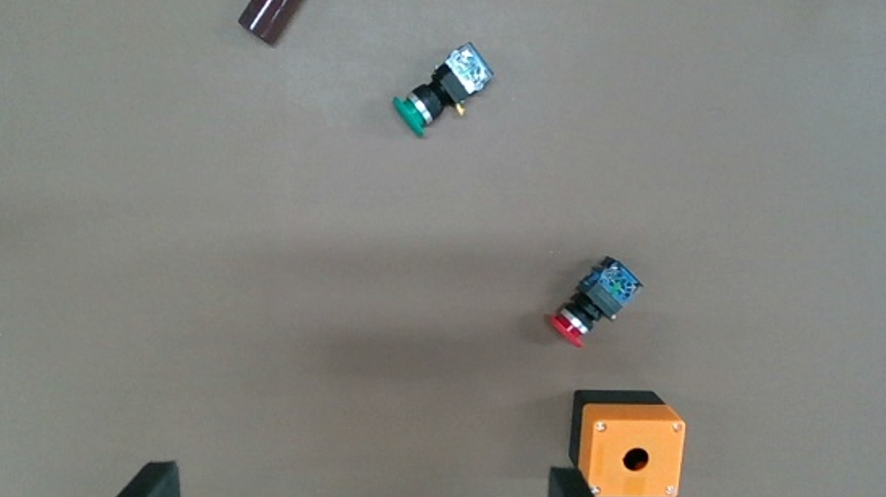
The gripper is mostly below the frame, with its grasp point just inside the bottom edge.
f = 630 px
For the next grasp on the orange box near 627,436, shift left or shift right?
That's right.
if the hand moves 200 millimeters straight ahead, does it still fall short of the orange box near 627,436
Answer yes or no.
yes
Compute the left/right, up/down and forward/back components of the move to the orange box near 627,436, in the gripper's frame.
It's 194 millimeters to the right, 133 millimeters down and 338 millimeters forward in the gripper's frame.
